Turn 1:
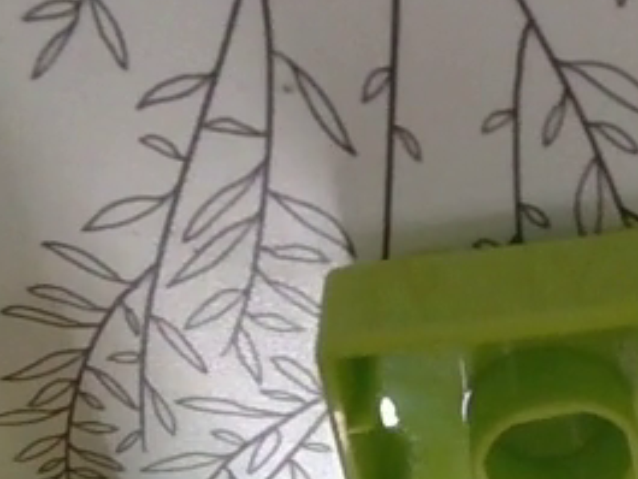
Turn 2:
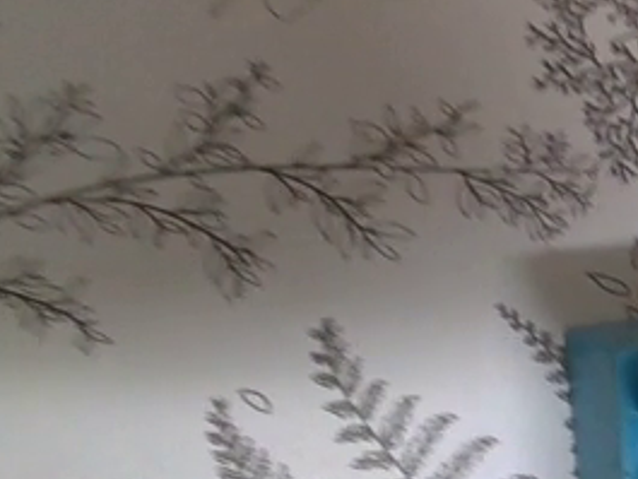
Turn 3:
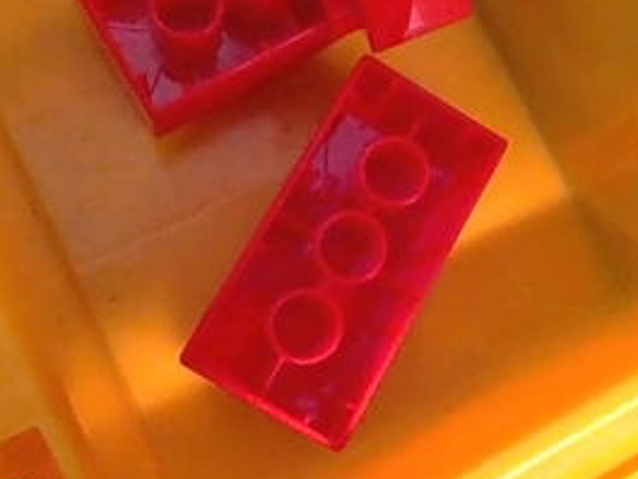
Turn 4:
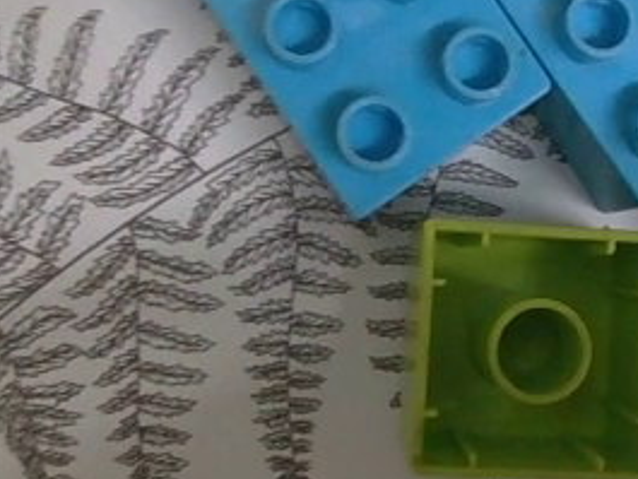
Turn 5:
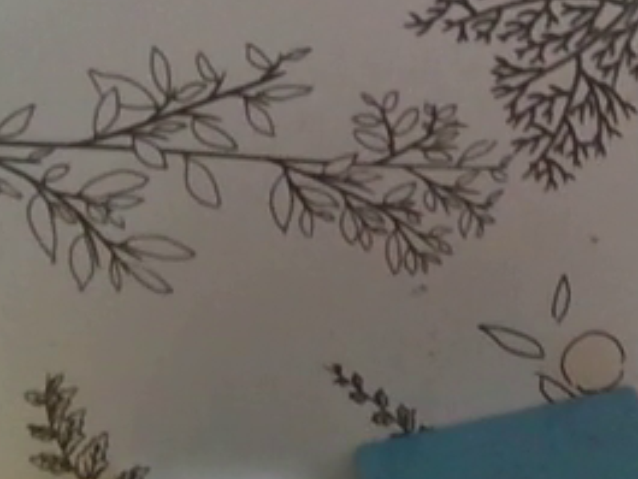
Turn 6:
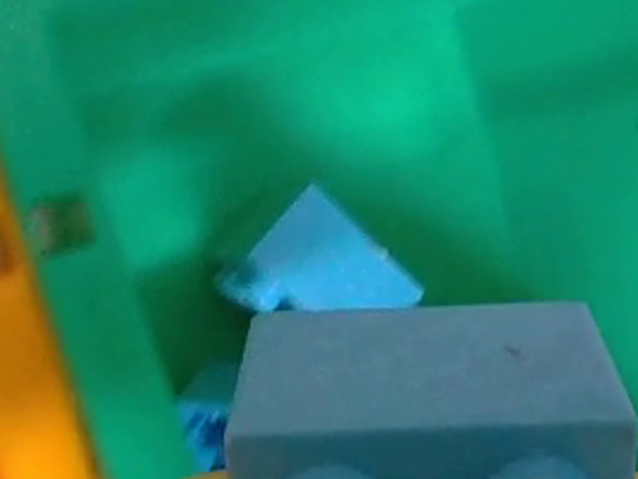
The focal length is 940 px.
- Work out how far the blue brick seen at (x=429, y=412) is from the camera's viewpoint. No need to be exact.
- 7 centimetres
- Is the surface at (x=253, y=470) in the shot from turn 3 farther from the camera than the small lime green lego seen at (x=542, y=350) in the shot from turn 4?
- Yes
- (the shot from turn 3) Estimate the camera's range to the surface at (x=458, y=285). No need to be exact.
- 19 centimetres
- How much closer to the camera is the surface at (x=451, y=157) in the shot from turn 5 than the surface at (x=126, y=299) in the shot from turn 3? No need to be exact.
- 9 centimetres
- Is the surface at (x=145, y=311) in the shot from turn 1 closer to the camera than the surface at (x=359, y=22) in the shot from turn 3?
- Yes
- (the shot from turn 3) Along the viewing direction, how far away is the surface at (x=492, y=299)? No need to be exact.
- 19 centimetres
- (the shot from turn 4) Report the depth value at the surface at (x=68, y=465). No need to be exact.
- 14 centimetres
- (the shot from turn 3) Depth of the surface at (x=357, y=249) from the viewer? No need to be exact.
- 17 centimetres
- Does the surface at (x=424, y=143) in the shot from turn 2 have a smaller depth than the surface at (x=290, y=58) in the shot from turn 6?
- Yes
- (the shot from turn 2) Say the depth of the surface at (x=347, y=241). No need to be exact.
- 15 centimetres
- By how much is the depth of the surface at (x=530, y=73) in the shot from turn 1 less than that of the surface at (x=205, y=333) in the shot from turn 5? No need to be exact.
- 3 centimetres
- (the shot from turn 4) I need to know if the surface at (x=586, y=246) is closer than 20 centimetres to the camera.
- Yes
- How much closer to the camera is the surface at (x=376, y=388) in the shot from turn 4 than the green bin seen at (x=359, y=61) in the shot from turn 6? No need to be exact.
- 7 centimetres
